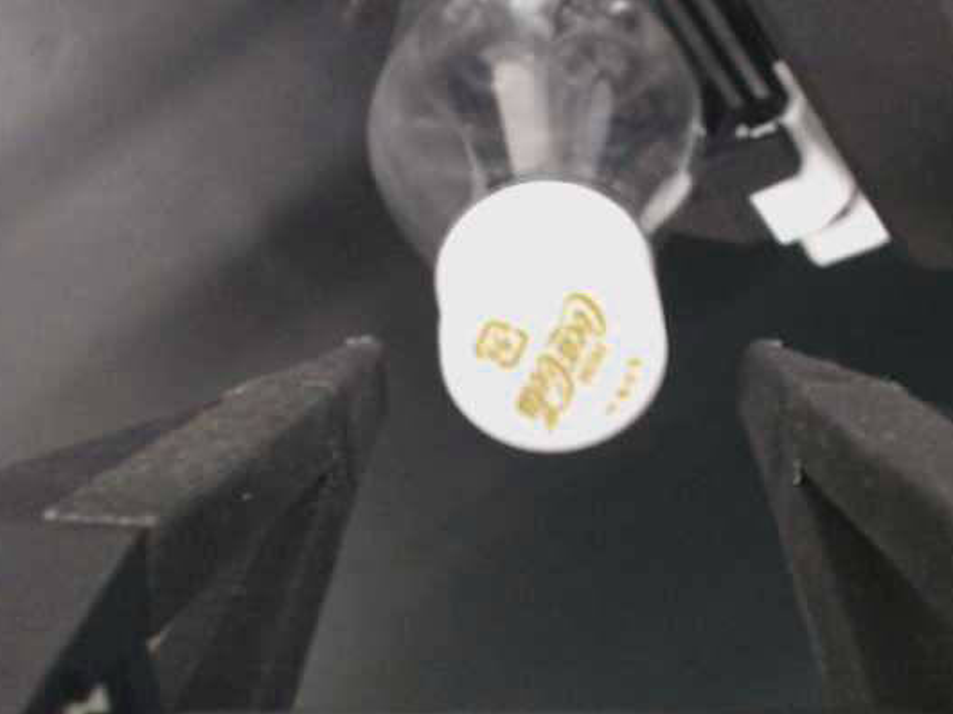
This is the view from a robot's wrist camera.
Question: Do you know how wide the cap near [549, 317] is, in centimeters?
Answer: I'd put it at 3.2 cm.

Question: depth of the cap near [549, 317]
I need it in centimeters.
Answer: The cap near [549, 317] sits about 16.1 cm away.

